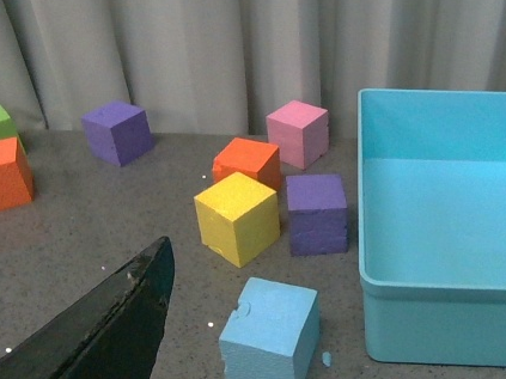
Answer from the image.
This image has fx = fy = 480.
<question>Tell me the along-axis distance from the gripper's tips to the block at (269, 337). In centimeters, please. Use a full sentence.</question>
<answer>In the gripper's forward direction, the gap from the tips to the block at (269, 337) measures 15.3 centimeters.</answer>
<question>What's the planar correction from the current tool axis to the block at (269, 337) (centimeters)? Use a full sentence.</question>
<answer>You point straight at the block at (269, 337) after moving 4.7 centimeters to the left and 22.7 centimeters down.</answer>
